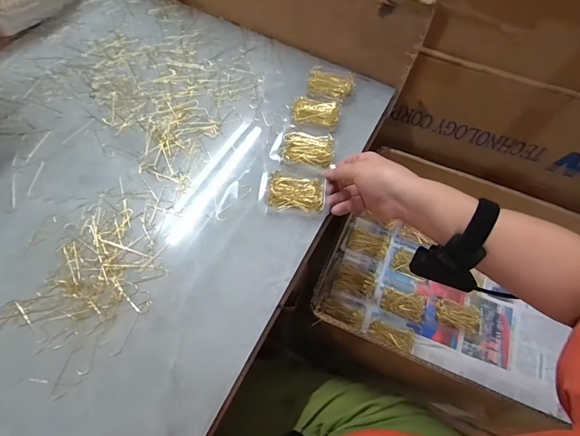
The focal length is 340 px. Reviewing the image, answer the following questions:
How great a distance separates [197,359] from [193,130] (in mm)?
319

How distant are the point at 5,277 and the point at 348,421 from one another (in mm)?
466

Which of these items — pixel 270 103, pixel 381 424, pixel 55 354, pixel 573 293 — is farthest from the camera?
pixel 270 103

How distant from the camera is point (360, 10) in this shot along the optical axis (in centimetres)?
51.2

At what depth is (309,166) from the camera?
0.467 m

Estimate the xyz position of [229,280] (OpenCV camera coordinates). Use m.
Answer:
(-0.072, 0.074, 0.409)

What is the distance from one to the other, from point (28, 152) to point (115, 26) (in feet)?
0.974

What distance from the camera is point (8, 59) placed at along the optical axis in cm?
56.3

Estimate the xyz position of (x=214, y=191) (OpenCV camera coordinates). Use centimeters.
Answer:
(-10.2, -3.5, 46.2)

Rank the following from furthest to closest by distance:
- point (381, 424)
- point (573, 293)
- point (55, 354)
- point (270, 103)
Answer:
point (270, 103)
point (381, 424)
point (55, 354)
point (573, 293)

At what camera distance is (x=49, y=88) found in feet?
1.762

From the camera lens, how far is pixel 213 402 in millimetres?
347

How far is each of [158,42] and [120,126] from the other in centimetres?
19.9

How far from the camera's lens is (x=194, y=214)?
44.5 cm

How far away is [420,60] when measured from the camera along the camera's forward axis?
1.879 ft

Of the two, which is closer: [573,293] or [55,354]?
[573,293]

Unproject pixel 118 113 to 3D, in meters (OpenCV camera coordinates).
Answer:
(-0.259, -0.158, 0.520)

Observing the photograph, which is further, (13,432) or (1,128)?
(1,128)

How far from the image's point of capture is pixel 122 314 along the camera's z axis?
0.382 m

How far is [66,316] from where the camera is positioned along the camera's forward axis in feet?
1.238

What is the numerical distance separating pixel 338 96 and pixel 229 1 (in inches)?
10.97

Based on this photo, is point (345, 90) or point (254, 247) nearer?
point (254, 247)

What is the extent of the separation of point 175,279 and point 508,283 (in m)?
0.363
